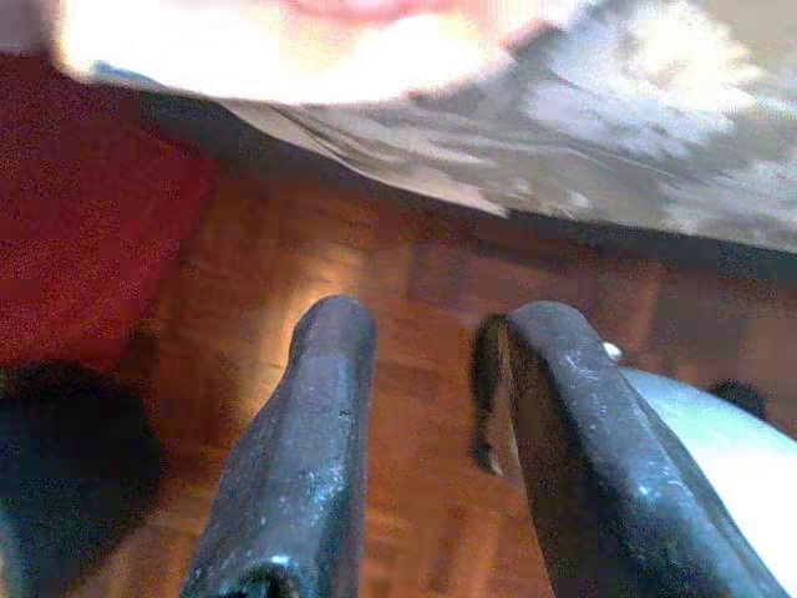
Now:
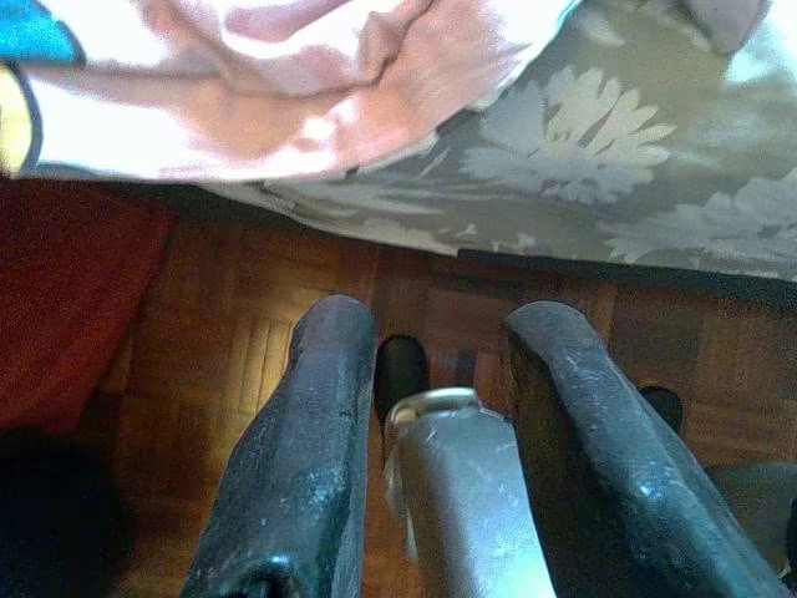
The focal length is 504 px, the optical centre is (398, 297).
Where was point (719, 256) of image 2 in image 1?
[789, 226]
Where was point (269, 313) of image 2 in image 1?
[305, 268]
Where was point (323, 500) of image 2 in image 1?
on the gripper
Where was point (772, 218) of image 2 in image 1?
out of view
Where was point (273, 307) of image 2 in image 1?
[309, 262]
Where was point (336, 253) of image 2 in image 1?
[376, 214]
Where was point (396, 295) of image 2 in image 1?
[434, 261]
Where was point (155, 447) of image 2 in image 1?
[184, 394]
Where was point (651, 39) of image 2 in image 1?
out of view
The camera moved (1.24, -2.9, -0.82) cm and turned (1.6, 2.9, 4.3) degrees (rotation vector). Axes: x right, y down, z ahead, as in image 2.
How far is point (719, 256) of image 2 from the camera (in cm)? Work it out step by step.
Same point in image 1: (789, 226)
Lens distortion: small
Without the rotation = (789, 226) rotated by (-1.6, -2.9, -4.3) degrees = (743, 216)
Shift in y = 216 - 256 = -40 px
Pixels from centre = 216 - 297 = -81 px
Depth = (focal length * move down - pixels from centre * move ahead) / shift = (504 * (-2.9) - (-81) * (-0.82)) / (-40) = (-1461.6 - 66.42) / (-40) = -1528.02 / (-40) = 38.2 cm
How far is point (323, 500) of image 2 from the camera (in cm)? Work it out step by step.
Same point in image 1: it moves with the camera, so can't triangulate
Depth: about 5.4 cm
